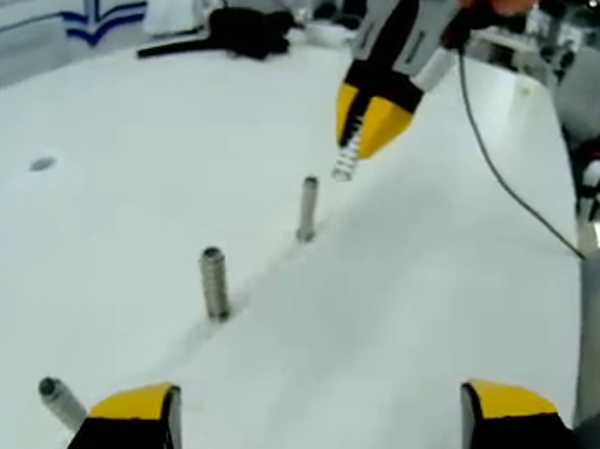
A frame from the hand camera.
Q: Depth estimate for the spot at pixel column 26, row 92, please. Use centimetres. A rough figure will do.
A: It's about 62cm away.
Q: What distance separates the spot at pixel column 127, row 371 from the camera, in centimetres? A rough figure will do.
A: 20cm.
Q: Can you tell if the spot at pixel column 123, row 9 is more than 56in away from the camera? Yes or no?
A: yes
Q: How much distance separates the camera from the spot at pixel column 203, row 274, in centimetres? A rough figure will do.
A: It's roughly 22cm from the lens.
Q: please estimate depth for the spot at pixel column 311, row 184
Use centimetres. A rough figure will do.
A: About 29cm.
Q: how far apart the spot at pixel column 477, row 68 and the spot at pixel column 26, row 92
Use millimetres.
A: They're about 1445mm apart.
